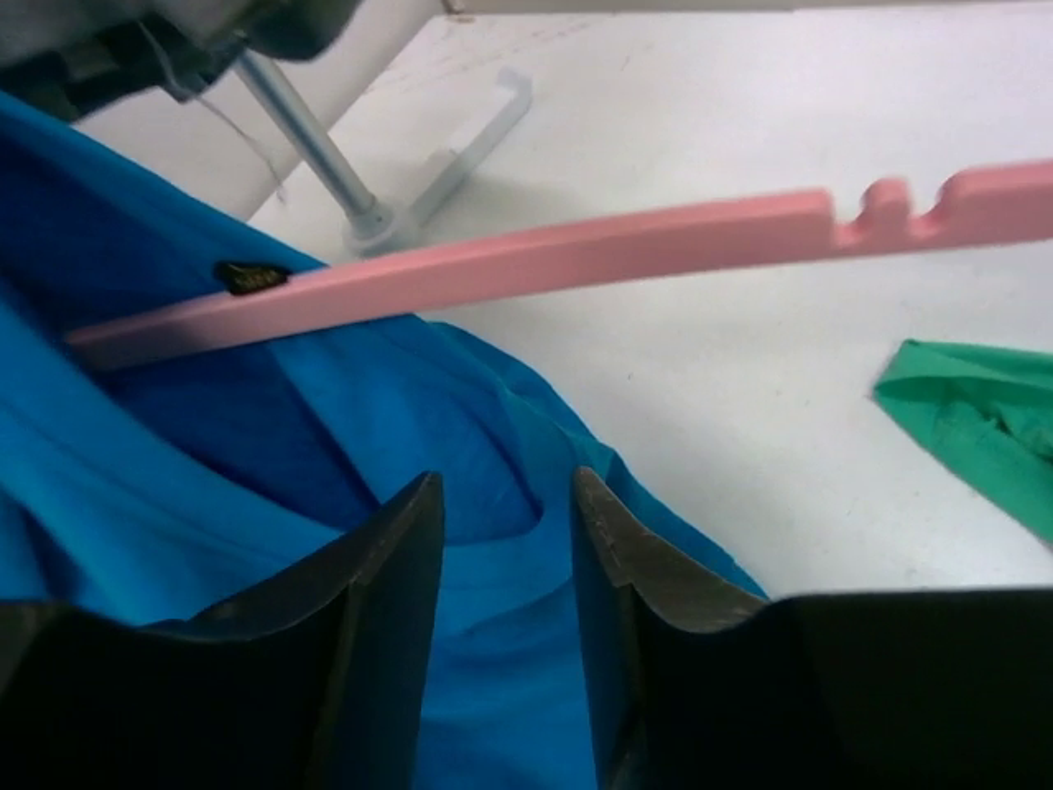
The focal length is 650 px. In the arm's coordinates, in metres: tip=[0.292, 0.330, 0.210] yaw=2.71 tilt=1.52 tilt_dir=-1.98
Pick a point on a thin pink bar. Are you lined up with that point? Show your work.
Thin pink bar: at (765, 242)
Going straight down, the gripper lands at: (671, 671)
Gap right in the picture ≈ 0.067 m
Gap up in the picture ≈ 0.033 m
Picture right, in the arm's axes = (cos(yaw), sin(yaw)) = (cos(2.71), sin(2.71)) = (-0.908, 0.418)
Picture up, in the arm's axes = (-sin(yaw), cos(yaw)) = (-0.418, -0.908)
Move = gap right × picture right + gap up × picture up = 0.067 × (-0.908, 0.418) + 0.033 × (-0.418, -0.908) = (-0.075, -0.002) m
Target = tip + move = (0.292, 0.330) + (-0.075, -0.002) = (0.217, 0.328) m
Length of the move = √((-0.075)² + (-0.002)²) = 0.075 m
Lined up (within 0.02 m)? 0.075 ≥ 0.02, so no
